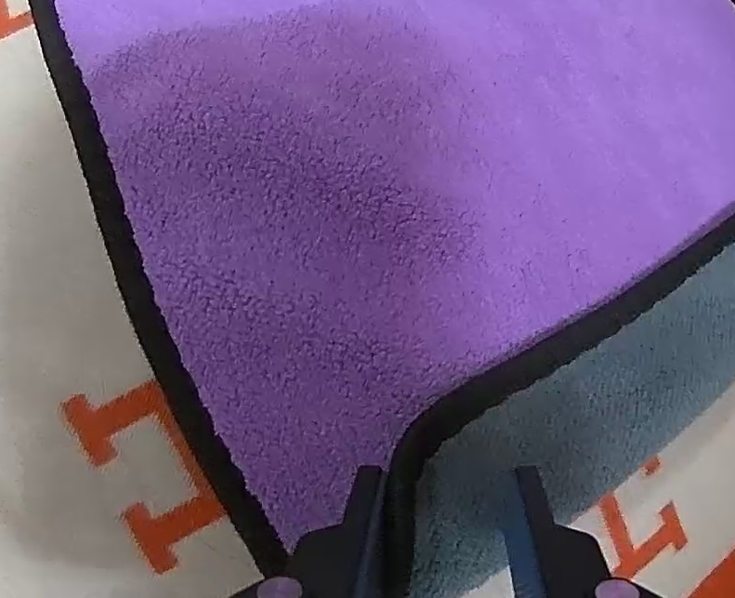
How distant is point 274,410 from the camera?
0.419 feet

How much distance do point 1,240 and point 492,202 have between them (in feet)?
0.432

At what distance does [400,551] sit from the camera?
0.114 metres

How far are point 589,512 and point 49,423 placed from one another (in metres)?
0.144

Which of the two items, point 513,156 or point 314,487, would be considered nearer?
point 314,487

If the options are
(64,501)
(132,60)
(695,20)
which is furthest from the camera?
(695,20)

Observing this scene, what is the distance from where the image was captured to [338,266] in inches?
5.47

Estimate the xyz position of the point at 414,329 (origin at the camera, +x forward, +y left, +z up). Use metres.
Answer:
(0.140, -0.012, -0.007)

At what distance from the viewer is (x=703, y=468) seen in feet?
0.514

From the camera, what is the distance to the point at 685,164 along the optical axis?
0.177 metres

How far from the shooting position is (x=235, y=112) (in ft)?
0.462

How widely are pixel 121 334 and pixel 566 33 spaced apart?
0.169m

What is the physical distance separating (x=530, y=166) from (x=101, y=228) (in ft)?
0.386

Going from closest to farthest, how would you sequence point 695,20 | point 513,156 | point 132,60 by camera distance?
point 132,60 < point 513,156 < point 695,20

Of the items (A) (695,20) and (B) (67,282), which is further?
(A) (695,20)

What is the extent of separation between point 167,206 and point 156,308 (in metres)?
0.024

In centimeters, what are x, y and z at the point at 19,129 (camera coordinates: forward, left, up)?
(13.0, 9.6, 4.7)

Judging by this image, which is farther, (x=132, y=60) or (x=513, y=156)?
(x=513, y=156)

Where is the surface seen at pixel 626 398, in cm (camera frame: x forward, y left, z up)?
(14.2, -7.0, -2.6)

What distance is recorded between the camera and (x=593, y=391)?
139 mm

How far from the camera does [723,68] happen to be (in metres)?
0.200

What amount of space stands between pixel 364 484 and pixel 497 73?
126 mm

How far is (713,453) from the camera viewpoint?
0.521ft
